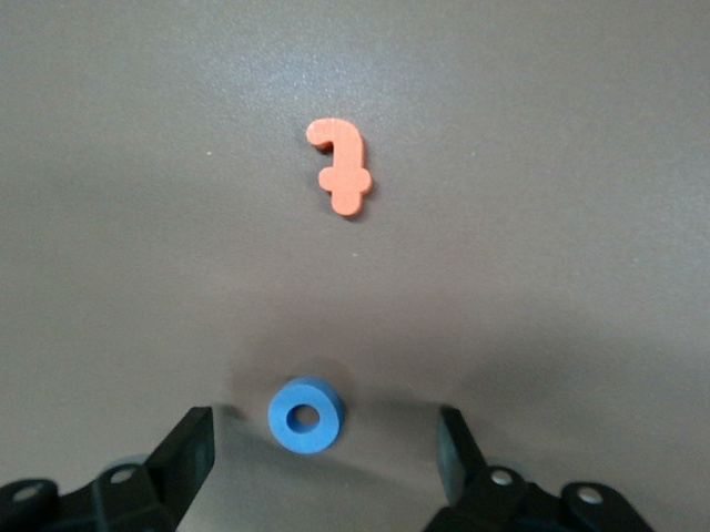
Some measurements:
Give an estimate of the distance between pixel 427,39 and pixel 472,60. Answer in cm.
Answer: approx. 1.6 centimetres
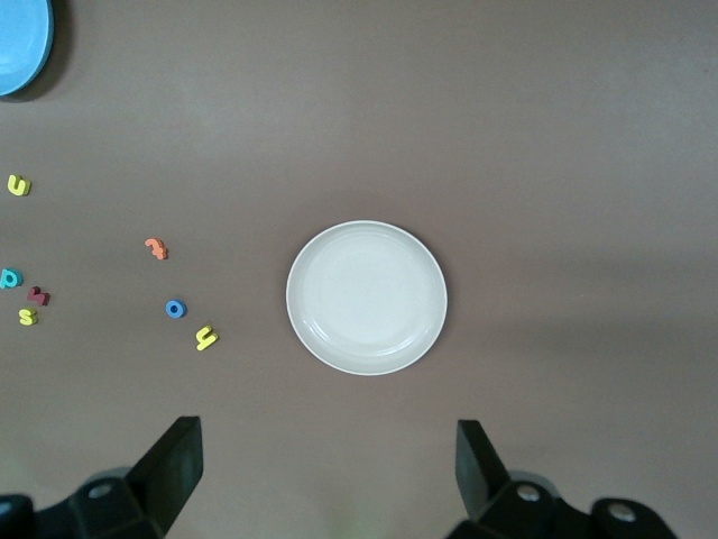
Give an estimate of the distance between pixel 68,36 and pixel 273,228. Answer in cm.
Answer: approx. 34.3 centimetres
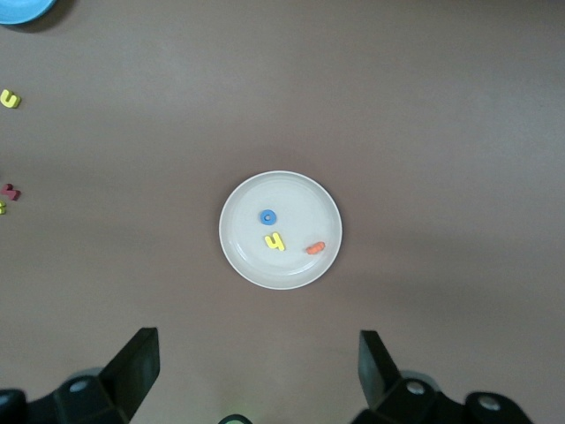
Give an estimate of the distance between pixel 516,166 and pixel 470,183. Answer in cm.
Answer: approx. 7.1 centimetres
